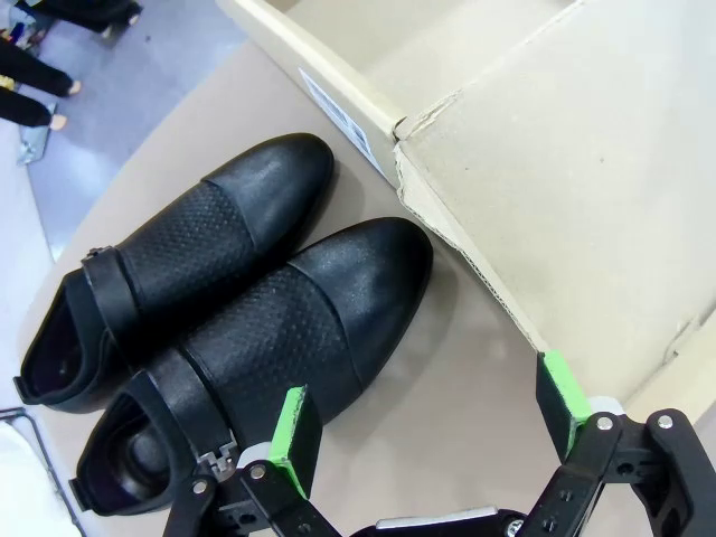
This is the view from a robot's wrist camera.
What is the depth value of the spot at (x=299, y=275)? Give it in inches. 8.7
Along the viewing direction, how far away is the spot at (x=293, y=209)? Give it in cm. 23.8
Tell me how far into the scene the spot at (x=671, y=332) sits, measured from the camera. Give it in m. 0.201
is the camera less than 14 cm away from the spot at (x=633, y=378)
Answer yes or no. no
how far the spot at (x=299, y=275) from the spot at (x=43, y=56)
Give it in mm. 3098
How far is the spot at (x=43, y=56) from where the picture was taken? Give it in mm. 1870
